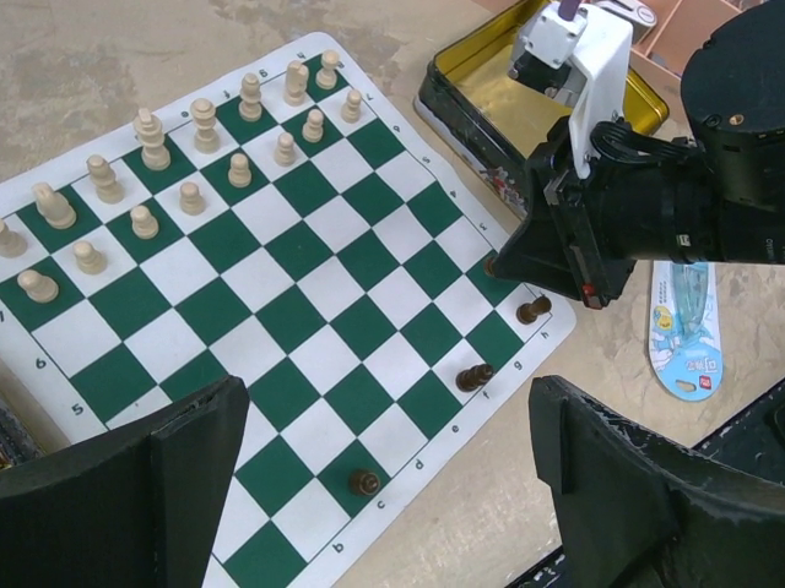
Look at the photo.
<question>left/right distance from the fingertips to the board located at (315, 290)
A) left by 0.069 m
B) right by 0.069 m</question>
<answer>A</answer>
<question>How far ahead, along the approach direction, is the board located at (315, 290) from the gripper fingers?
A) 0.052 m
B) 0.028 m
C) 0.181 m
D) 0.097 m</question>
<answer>C</answer>
